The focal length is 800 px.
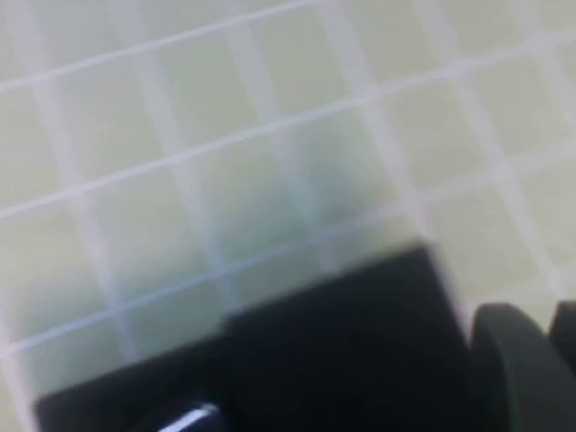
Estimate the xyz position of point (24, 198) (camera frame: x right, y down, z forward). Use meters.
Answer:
(-0.106, -0.007, 0.317)

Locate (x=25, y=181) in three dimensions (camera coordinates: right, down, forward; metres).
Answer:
(-0.106, -0.014, 0.320)

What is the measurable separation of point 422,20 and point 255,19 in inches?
3.05

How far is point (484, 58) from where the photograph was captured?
37.4cm

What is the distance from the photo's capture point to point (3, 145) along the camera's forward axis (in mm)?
323

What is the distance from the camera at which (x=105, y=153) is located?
329mm

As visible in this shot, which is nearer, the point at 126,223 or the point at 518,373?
the point at 518,373

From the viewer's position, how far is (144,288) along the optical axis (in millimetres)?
314

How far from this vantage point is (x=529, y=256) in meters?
0.345

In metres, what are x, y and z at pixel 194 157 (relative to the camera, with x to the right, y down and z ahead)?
(-0.039, -0.024, 0.335)

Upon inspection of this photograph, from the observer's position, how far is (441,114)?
36.1 centimetres

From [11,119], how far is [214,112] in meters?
0.085

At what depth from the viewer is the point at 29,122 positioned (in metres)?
0.328

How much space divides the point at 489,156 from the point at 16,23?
8.38 inches

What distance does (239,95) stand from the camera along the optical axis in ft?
1.140

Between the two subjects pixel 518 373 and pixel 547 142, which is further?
pixel 547 142

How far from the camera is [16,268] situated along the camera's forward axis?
12.13 inches

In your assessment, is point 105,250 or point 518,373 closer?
point 518,373

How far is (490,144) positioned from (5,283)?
0.699 ft

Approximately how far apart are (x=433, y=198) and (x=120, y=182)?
0.132 m

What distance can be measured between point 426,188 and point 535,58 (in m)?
0.087
